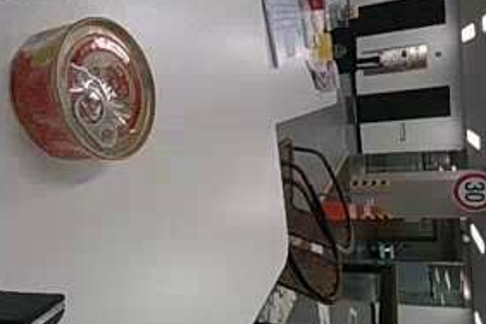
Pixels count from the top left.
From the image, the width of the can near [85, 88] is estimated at 7.9cm.
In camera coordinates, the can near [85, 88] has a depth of 18.7cm.
